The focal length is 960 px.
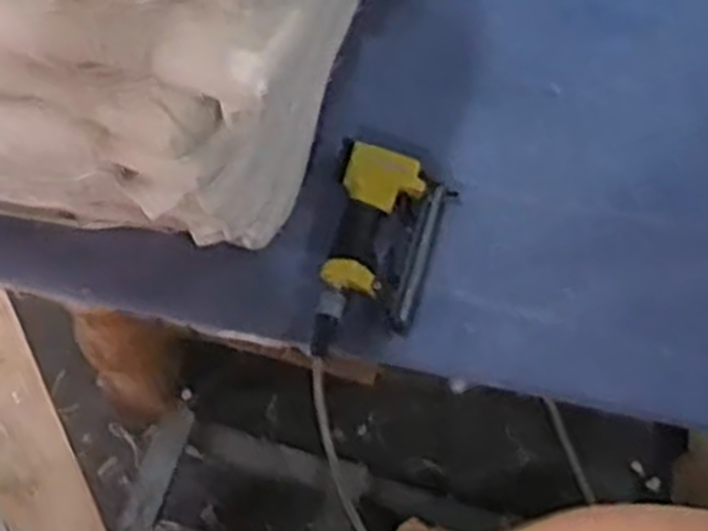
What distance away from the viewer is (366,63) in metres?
1.18

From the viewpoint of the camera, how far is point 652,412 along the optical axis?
1087 millimetres

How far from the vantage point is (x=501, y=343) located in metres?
1.07

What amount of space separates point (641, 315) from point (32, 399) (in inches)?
27.09

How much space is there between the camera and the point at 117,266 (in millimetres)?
1073

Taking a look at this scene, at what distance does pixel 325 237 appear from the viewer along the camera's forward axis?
108.1 cm

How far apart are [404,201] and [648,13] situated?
44.8cm

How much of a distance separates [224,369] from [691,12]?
104.9cm

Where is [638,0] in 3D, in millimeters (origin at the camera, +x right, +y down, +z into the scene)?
(376, -352, 1265)

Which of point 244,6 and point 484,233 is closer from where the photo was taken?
point 244,6

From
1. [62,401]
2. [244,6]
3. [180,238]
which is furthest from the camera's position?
[62,401]

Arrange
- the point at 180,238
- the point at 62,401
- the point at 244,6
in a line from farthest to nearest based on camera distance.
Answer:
the point at 62,401
the point at 180,238
the point at 244,6

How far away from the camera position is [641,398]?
1.09m

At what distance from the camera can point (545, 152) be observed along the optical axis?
1161 mm

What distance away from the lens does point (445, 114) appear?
1171 millimetres

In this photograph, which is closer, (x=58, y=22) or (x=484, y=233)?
(x=58, y=22)

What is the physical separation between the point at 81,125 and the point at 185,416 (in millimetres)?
988

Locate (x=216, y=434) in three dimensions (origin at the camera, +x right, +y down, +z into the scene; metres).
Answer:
(-0.248, 0.302, 1.720)

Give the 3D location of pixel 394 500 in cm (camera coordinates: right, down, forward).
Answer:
(6.6, 39.3, 162.4)

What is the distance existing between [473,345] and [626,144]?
330 mm

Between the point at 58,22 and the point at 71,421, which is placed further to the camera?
the point at 71,421

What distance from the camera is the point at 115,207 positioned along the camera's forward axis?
40.40 inches

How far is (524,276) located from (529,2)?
395 millimetres
